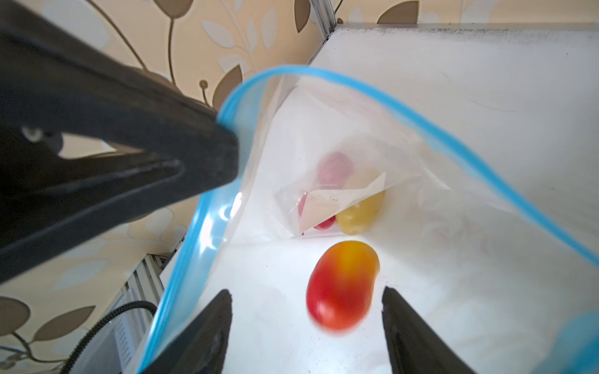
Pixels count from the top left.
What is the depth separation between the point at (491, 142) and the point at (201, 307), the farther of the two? 3.6 inches
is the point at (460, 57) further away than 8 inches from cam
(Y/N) Y
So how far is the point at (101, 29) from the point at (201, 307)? 17.6 inches
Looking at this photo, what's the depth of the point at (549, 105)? 10.7 inches
